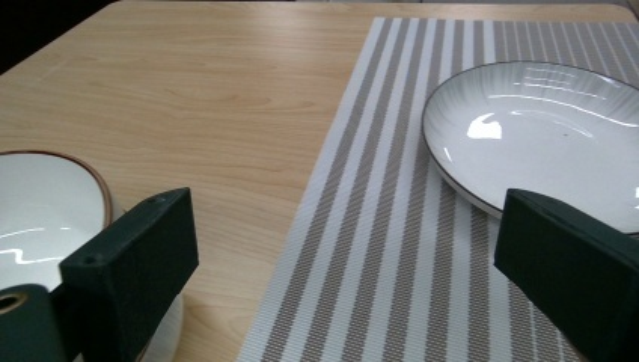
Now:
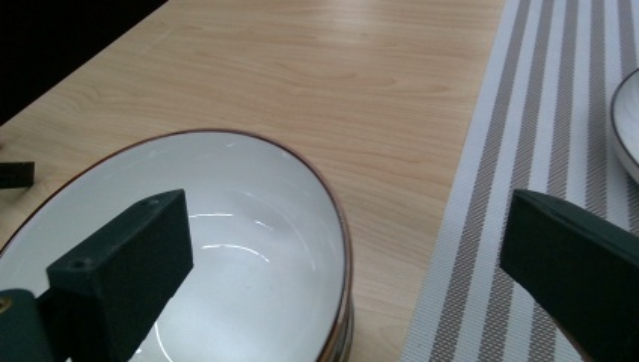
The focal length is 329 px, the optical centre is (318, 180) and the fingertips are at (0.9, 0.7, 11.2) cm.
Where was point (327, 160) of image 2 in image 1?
[200, 175]
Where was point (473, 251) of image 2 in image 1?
[316, 243]
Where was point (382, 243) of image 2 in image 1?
[239, 245]
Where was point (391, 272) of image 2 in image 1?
[244, 270]
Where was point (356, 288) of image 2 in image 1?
[211, 288]
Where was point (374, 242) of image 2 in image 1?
[233, 245]
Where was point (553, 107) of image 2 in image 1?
[396, 115]
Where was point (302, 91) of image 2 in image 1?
[186, 114]
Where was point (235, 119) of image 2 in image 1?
[120, 145]
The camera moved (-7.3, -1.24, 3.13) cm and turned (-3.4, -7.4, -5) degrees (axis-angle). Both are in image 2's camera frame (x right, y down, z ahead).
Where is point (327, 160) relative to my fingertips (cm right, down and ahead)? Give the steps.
In image 1: (200, 175)
Lens distortion: small
Corrected for the turn = (200, 175) rotated by (3.4, 7.4, 5) degrees = (247, 148)
Shift in x = 247 - 327 = -80 px
Pixels from centre = 247 - 318 = -71 px
Depth = (focal length · move right - pixels from centre · move ahead) / shift = (329 · (-7.3) - (-71) · 3.13) / (-80) = (-2401.7 - (-222.23)) / (-80) = -2179.47 / (-80) = 27.2 cm
Right of the camera = (x - centre x) · depth / focal length = (327 - 318) · 27.2 / 329 = 0.7 cm
Down from the camera = (y - centre y) · depth / focal length = (160 - 180) · 27.2 / 329 = -1.7 cm
Offset = (right, down, depth) - fingertips = (0.7, -1.7, 27.2) - (0.9, 0.7, 11.2) = (-0.2, -2.4, 16.0) cm
If I closed now, would that point be between the fingertips? no
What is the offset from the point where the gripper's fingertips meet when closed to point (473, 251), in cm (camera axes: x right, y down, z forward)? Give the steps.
In image 1: (316, 243)
Lens distortion: small
Corrected for the turn = (316, 243) rotated by (3.4, 7.4, 5) degrees = (354, 225)
Shift in x = 354 - 473 = -119 px
Pixels from centre = 354 - 318 = 36 px
Depth = (focal length · move right - pixels from centre · move ahead) / shift = (329 · (-7.3) - 36 · 3.13) / (-119) = (-2401.7 - 112.68) / (-119) = -2514.38 / (-119) = 21.1 cm
Right of the camera = (x - centre x) · depth / focal length = (473 - 318) · 21.1 / 329 = 9.9 cm
Down from the camera = (y - centre y) · depth / focal length = (251 - 180) · 21.1 / 329 = 4.6 cm
Offset = (right, down, depth) - fingertips = (9.9, 4.6, 21.1) - (0.9, 0.7, 11.2) = (9.0, 3.9, 9.9) cm
If I closed now, would that point be between the fingertips? no
